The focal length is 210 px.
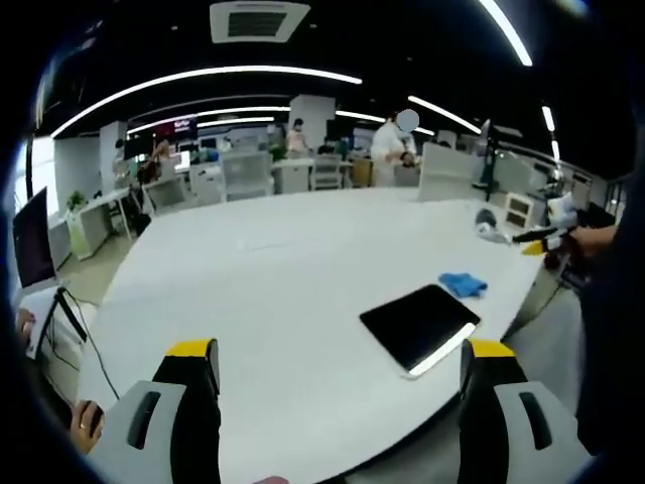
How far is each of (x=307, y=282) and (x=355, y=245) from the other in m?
0.24

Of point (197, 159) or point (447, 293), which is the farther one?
point (197, 159)

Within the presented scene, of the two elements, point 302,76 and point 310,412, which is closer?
point 310,412

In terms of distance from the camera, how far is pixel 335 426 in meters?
0.20

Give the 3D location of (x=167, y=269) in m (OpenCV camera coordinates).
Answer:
(-0.484, 0.070, 0.482)

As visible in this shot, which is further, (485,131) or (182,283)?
(485,131)

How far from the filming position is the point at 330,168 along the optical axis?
3.28 meters

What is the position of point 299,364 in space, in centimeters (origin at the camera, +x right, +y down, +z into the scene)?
(-5.3, 18.4, 29.2)

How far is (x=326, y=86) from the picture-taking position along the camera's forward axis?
4.33 meters

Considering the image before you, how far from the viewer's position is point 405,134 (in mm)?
1576

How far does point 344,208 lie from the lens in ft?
3.32

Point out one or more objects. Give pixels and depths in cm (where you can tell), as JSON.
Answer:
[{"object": "mirror", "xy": [418, 326]}, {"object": "white table", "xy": [262, 272], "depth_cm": 51.2}, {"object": "cloth", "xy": [464, 284], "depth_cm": 45.8}]

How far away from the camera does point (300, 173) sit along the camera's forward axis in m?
3.11

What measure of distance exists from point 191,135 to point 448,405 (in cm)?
319.3

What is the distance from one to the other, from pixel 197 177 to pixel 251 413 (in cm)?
293.8

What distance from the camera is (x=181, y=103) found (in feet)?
11.35

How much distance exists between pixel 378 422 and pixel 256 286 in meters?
0.37

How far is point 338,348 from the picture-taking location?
0.33m
